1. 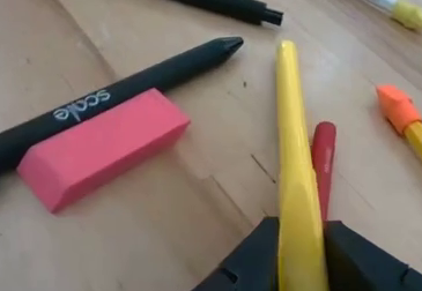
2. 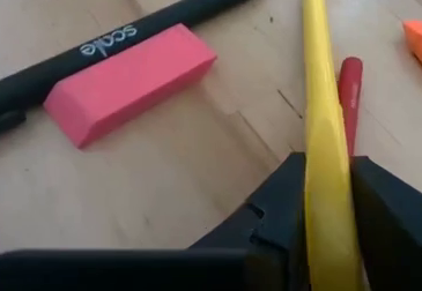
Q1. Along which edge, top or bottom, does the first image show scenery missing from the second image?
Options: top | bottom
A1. top

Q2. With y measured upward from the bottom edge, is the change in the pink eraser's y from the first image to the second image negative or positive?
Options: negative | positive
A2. positive

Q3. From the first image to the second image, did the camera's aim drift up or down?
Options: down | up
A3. down

